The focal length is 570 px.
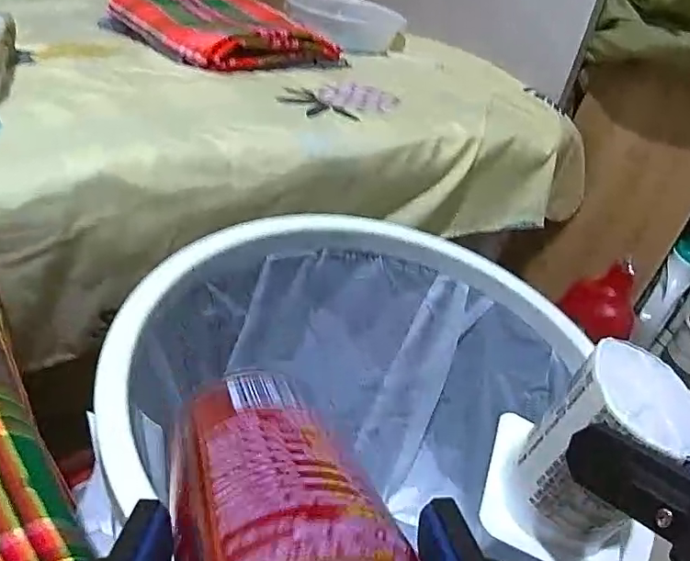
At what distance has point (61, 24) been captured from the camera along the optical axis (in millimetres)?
837

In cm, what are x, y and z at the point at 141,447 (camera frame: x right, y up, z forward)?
(-7.1, -5.8, 18.3)

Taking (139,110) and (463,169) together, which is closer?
(139,110)

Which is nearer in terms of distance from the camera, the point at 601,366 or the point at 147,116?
the point at 601,366

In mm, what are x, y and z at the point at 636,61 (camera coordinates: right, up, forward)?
(527, 411, 878)

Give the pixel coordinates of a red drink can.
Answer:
[290,542]

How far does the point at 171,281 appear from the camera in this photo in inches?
9.37

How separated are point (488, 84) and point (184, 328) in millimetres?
857

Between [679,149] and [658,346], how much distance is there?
0.39 meters

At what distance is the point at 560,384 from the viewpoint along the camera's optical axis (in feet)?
0.94

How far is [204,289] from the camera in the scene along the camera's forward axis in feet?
0.87

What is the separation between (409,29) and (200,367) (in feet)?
3.63

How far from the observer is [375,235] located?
0.32 meters

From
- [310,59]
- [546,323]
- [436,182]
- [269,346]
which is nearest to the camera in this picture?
[546,323]

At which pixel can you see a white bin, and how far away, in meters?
[153, 303], 0.225 meters

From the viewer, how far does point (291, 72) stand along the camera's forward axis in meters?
0.79

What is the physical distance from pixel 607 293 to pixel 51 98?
892mm

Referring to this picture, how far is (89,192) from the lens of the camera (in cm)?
45.6

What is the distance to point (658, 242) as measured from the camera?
0.94m
